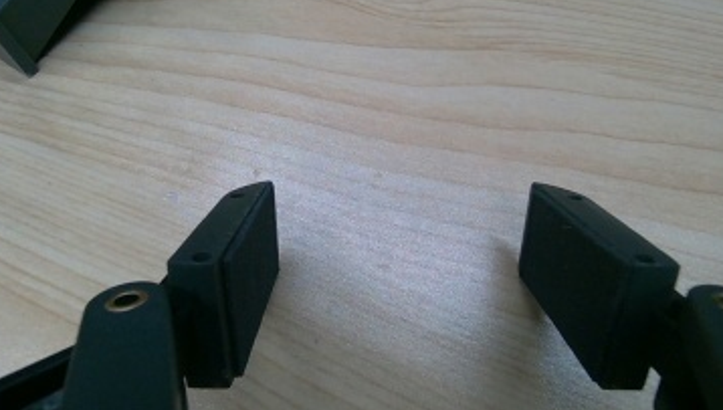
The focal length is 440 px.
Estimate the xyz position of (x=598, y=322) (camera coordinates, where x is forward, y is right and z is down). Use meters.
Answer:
(0.068, 0.037, 0.018)

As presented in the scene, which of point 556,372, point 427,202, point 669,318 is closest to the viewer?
point 669,318

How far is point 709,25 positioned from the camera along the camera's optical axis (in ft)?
0.488

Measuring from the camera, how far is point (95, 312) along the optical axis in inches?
2.32

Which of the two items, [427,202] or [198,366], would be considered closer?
[198,366]

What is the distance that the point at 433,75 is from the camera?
0.138m

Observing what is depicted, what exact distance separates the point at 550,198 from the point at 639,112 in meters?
0.072

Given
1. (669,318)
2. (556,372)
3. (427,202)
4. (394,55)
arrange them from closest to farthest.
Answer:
(669,318) < (556,372) < (427,202) < (394,55)

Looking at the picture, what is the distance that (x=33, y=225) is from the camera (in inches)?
4.50

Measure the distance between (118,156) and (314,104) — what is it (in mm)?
58

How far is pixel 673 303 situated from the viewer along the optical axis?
0.065 m

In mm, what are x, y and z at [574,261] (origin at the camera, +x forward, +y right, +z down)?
(75, 37, 10)

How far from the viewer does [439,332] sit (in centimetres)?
10.1

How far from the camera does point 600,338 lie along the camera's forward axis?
2.68 inches

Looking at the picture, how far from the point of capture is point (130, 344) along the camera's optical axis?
5.4 cm

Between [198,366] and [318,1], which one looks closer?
[198,366]

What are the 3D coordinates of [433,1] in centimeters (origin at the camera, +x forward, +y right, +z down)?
(15.5, 2.6, -7.3)

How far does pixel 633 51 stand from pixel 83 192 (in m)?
0.174

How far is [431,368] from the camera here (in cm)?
9.7

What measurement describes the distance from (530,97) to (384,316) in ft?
0.266

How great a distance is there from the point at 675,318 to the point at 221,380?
2.70 inches

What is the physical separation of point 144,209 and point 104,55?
0.063 m
